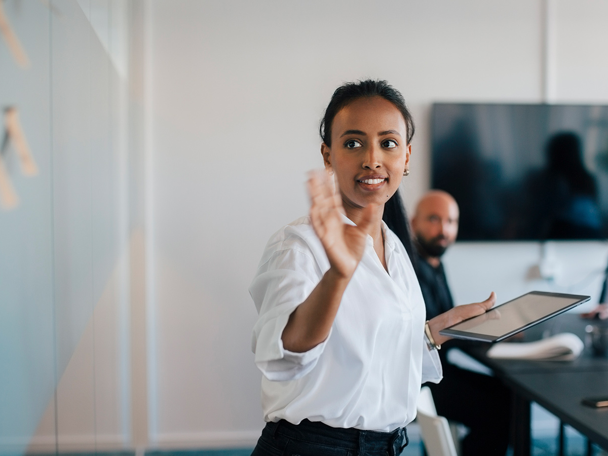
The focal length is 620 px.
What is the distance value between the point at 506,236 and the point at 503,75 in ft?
3.26

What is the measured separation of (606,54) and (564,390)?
2678 mm

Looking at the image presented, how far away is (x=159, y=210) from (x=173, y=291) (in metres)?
0.49

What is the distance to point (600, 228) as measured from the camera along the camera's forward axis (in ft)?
12.6

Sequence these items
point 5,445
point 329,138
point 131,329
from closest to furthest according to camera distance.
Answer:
point 5,445
point 329,138
point 131,329

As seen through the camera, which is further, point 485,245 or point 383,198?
point 485,245

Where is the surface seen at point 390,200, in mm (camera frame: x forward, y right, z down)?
(1360, 192, -60)

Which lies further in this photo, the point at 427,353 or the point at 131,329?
the point at 131,329

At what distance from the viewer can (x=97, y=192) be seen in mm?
1933

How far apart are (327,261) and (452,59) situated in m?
3.01

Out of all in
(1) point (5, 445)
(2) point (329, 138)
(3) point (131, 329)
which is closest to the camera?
(1) point (5, 445)

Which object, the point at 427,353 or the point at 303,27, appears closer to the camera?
the point at 427,353

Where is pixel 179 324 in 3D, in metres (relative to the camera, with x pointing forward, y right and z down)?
(3.72, -0.75, 0.58)

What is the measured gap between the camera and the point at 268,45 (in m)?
3.66

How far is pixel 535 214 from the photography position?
150 inches

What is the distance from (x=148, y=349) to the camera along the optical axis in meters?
3.69

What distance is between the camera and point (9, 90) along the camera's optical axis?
3.02 feet

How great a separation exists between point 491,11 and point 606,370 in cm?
243

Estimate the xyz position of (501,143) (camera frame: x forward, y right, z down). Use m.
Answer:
(3.74, 1.22, -0.52)

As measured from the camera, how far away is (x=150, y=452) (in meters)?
3.74

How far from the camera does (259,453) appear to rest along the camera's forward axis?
118 centimetres

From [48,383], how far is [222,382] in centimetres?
254

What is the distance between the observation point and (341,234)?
2.85ft
